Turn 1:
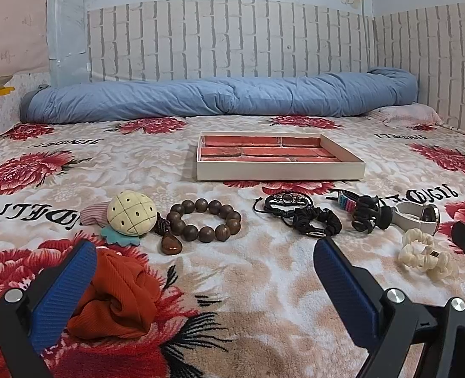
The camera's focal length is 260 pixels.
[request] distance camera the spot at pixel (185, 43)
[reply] About 1303 mm.
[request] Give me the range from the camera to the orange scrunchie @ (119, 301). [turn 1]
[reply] About 150 mm.
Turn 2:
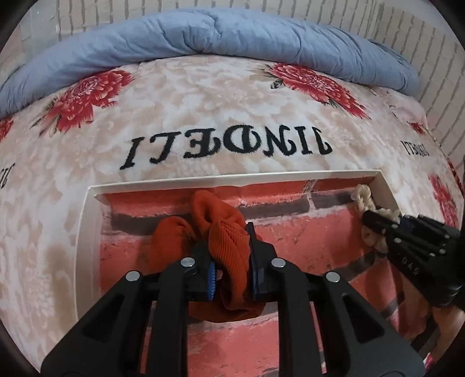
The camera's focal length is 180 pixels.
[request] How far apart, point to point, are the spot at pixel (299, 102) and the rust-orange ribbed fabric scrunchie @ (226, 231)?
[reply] About 294 mm.
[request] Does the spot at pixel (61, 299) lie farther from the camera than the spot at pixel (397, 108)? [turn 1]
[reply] No.
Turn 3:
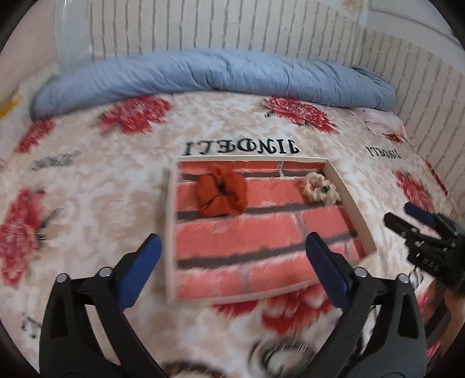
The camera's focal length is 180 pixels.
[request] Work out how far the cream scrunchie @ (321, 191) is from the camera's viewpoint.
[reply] About 312 mm.
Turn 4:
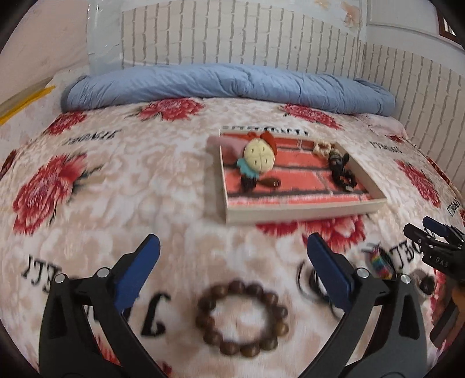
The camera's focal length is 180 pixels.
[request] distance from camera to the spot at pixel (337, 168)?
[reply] About 353 mm.
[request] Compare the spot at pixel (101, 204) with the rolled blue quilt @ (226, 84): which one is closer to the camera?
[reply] The spot at pixel (101, 204).
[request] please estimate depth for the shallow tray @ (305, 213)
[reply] About 241 mm.
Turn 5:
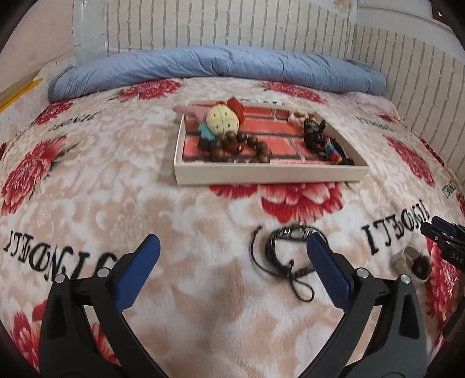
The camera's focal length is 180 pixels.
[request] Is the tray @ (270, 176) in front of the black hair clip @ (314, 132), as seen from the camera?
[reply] Yes.
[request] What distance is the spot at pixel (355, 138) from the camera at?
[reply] About 403 mm.
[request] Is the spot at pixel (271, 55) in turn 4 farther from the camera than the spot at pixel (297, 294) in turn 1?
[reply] Yes.
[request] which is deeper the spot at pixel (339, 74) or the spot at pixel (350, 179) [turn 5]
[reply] The spot at pixel (339, 74).
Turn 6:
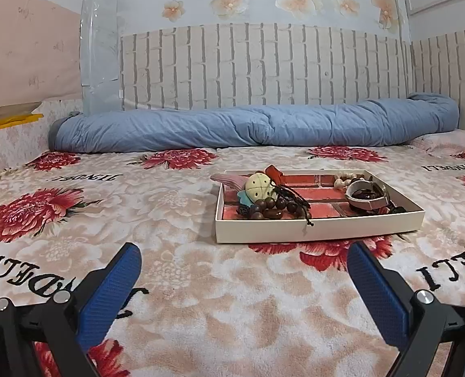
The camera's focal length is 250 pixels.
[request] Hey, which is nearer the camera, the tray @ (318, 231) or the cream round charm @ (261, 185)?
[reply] The tray.
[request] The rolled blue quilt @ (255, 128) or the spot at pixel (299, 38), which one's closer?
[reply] The rolled blue quilt @ (255, 128).
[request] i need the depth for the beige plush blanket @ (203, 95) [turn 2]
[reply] About 266 mm.
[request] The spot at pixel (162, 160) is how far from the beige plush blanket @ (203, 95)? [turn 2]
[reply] About 148 mm.
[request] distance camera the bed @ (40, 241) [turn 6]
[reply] About 314 mm.
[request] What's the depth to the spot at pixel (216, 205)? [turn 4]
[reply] About 270 mm.
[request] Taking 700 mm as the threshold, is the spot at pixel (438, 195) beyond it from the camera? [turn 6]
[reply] No.
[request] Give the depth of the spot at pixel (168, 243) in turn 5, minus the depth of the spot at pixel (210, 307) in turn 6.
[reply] -52 mm.
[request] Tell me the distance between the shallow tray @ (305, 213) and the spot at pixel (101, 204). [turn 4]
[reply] About 323 mm.
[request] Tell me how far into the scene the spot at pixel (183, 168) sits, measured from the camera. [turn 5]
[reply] About 207 mm.
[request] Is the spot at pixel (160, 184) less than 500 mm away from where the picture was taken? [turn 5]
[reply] Yes.
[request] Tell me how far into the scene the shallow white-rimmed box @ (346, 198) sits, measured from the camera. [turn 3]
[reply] About 315 mm.
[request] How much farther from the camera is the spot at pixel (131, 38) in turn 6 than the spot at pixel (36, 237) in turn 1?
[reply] 922 mm.
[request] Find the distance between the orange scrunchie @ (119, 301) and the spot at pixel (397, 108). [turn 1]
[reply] About 1314 mm.
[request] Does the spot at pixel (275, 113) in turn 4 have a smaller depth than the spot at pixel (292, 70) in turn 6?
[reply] Yes.
